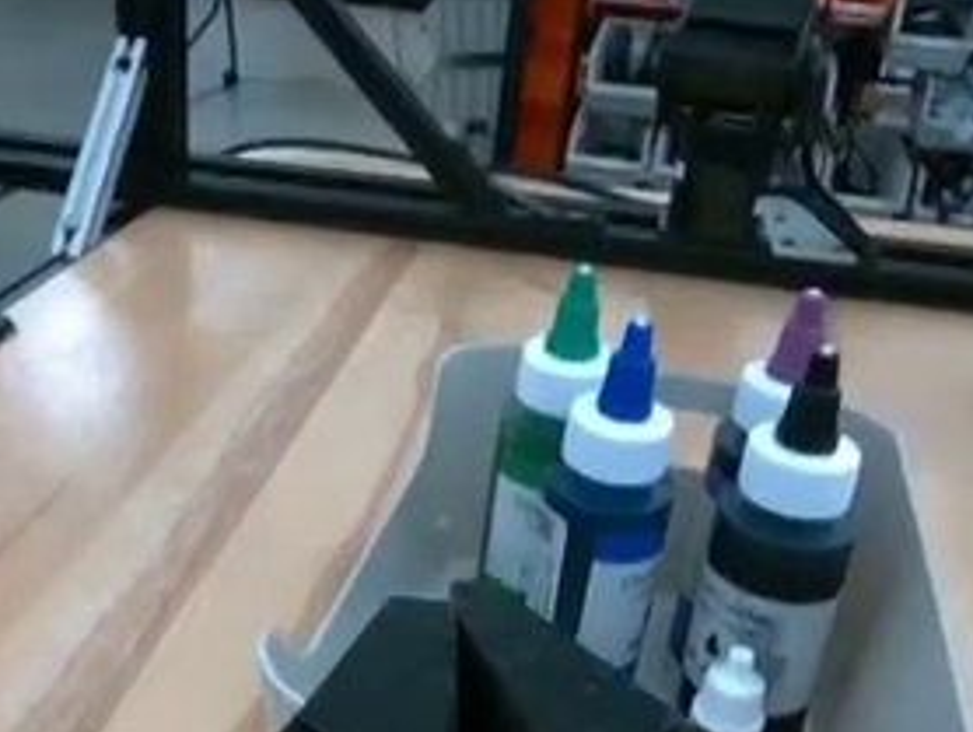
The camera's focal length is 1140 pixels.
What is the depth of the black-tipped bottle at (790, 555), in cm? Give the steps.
True size ≈ 3.2 cm
Edge pixels: (715, 534), (846, 571)
Size in the image = √((846 - 715)² + (571 - 534)²) = 136 px
Distance = focal length × true size / size in the image = 1140 × 3.2 / 136 = 26.8 cm
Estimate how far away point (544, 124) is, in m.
2.516
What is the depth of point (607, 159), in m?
2.459
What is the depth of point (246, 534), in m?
0.415
